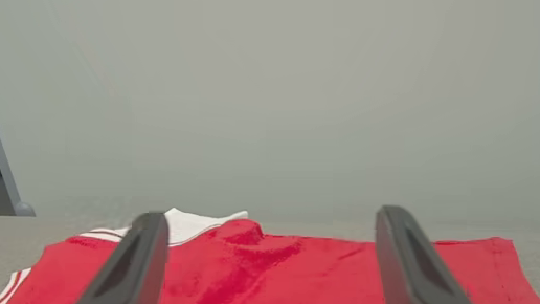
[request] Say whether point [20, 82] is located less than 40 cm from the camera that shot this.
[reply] No.
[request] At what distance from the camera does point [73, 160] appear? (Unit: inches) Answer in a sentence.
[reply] The depth of point [73, 160] is 35.3 in.
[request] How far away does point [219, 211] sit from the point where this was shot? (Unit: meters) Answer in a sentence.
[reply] The camera is separated from point [219, 211] by 0.847 m.
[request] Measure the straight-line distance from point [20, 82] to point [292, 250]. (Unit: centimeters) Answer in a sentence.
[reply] distance from point [20, 82] to point [292, 250] is roughly 65.9 cm
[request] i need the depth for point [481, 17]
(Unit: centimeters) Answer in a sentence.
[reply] Measured from the camera, point [481, 17] is 64.0 cm away.
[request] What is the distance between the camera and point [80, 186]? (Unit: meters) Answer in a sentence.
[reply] The camera is separated from point [80, 186] by 0.913 m.
